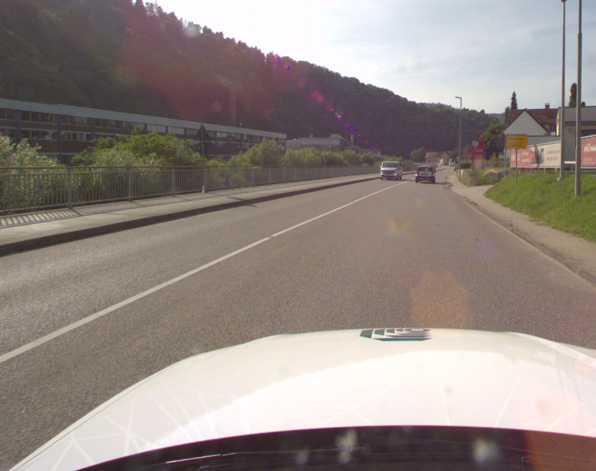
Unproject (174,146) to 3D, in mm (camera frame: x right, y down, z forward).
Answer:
(-15737, -11880, 60555)

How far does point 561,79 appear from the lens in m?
12.4

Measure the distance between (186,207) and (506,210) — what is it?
388 inches

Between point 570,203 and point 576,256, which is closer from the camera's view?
point 576,256

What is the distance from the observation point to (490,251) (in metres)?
7.00

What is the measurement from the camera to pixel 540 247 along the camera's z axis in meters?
7.17

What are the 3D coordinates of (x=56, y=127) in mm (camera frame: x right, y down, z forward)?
(-35368, -16686, 72475)

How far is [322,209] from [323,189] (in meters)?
10.2

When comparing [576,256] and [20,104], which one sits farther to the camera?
[20,104]

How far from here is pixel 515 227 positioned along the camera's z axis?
358 inches

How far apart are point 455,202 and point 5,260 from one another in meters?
14.3

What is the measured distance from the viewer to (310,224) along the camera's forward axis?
428 inches

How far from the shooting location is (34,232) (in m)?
9.37

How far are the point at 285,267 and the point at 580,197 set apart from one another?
804cm

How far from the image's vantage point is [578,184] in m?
9.87

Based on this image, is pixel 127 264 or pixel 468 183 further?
pixel 468 183

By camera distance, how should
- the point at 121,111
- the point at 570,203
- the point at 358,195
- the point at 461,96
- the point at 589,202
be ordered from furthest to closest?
the point at 121,111 → the point at 461,96 → the point at 358,195 → the point at 570,203 → the point at 589,202

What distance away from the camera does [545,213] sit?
10520 millimetres

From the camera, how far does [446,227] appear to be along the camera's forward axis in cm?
982

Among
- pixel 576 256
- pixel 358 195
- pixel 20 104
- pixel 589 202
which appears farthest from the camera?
pixel 20 104

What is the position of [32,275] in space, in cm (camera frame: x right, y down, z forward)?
(-334, 44, 665)

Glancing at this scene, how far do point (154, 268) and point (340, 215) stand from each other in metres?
6.77

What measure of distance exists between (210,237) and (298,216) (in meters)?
3.85
